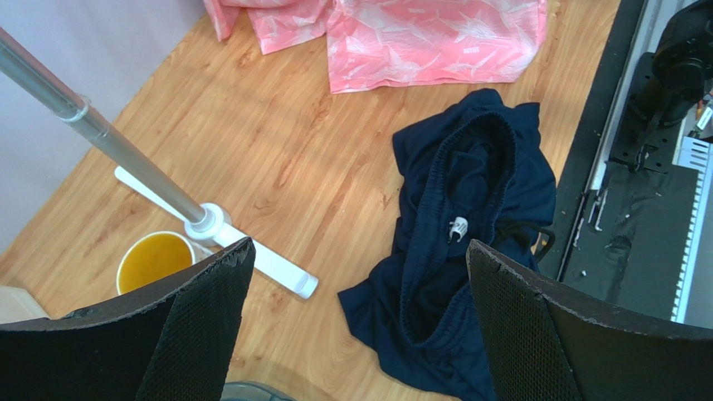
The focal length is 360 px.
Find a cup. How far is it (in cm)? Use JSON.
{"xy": [164, 252], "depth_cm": 40.9}
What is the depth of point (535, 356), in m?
0.092
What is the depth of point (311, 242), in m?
0.496
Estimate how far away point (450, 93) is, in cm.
56.3
